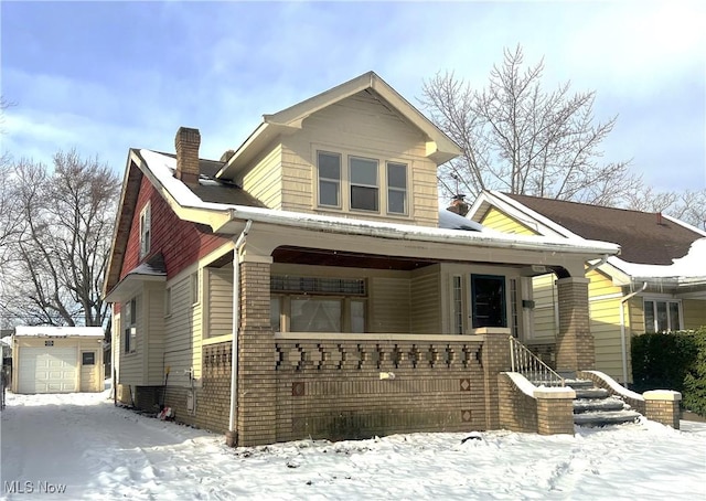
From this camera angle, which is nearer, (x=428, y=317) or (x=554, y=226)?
(x=428, y=317)

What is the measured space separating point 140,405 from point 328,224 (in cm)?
1048

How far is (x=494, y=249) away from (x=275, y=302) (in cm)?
480

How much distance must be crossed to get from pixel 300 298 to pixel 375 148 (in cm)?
363

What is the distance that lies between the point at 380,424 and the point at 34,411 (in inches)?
467

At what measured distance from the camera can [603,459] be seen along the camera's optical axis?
902cm

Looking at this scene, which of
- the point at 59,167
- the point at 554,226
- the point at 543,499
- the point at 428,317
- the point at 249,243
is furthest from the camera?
the point at 59,167

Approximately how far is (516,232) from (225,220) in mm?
12404

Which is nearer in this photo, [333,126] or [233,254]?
[233,254]

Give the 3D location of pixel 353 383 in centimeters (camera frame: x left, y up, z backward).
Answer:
(-1, -220, -1109)

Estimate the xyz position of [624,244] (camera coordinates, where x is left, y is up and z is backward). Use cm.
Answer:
(-763, 17, -1878)

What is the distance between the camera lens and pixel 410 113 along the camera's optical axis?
14516 mm

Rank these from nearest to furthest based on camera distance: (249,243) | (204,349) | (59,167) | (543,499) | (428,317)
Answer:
(543,499) < (249,243) < (204,349) < (428,317) < (59,167)

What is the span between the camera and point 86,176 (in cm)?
4028

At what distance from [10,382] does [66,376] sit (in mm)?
3637

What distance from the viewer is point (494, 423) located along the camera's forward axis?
12.0 metres

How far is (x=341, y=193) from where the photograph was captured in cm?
1388

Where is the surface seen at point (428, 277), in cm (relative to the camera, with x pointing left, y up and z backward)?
(-170, -61, -1506)

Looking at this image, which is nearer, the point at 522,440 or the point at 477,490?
the point at 477,490

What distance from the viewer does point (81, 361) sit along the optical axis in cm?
3005

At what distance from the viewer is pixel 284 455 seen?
9.33m

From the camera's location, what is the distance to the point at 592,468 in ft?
27.7

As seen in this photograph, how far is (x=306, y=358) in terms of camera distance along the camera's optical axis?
10766mm
